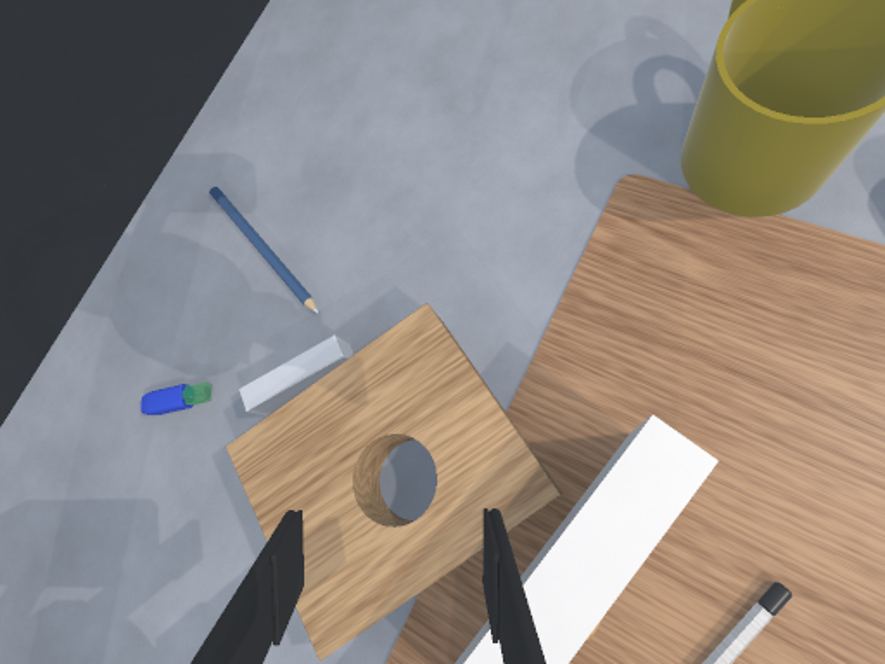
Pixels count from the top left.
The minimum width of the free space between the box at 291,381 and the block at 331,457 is 0.01 meters.
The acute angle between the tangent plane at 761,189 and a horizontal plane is 90 deg.
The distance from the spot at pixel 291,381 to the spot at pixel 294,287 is 0.07 meters.
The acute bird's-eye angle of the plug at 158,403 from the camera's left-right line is 9 deg.
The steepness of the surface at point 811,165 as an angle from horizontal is 90 deg.
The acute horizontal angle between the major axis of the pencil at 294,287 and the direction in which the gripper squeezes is 49 deg.
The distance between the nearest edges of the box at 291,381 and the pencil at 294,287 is 0.03 meters.
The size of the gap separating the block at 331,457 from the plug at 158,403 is 0.05 meters.
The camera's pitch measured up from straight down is 21 deg.
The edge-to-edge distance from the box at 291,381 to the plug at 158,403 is 0.03 meters.
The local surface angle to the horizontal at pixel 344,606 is 0 deg.
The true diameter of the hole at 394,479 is 0.04 meters.
